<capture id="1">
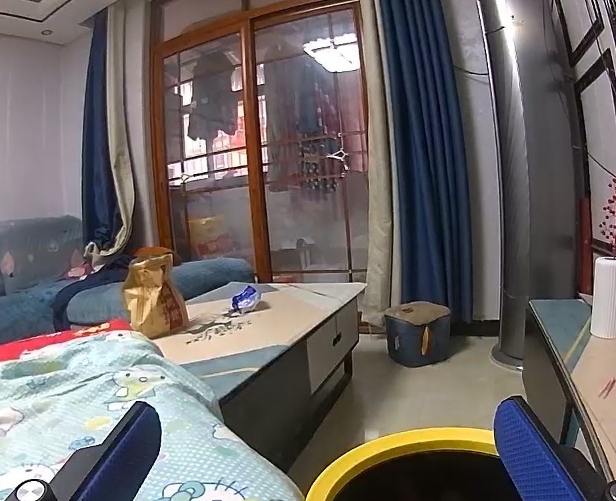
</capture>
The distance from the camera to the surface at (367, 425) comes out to 1.35 meters.
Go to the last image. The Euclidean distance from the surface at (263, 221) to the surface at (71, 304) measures 1.32 meters.
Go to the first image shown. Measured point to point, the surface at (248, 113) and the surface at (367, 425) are 2.09 meters apart.
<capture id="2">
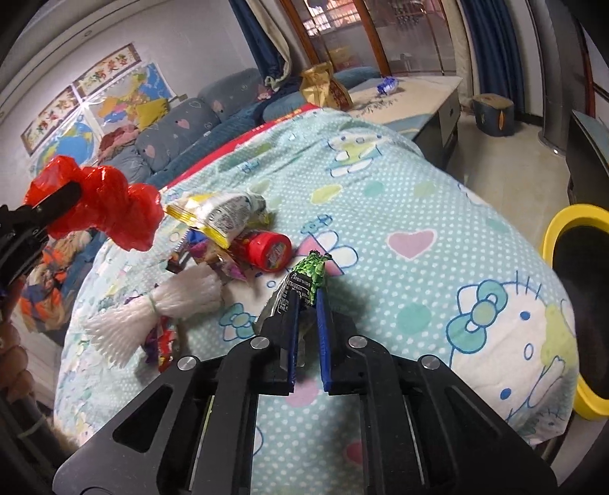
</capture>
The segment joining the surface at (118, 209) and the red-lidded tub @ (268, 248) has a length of 0.12 meters.
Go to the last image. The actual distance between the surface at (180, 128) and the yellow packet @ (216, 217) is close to 2.55 meters.
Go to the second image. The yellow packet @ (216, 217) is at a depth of 0.19 meters.
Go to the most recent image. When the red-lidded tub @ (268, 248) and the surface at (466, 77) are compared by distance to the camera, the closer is the red-lidded tub @ (268, 248).
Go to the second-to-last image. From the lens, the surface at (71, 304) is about 1.99 meters away.
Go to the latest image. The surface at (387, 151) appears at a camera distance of 0.24 meters.
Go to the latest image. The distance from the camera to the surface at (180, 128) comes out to 2.06 meters.
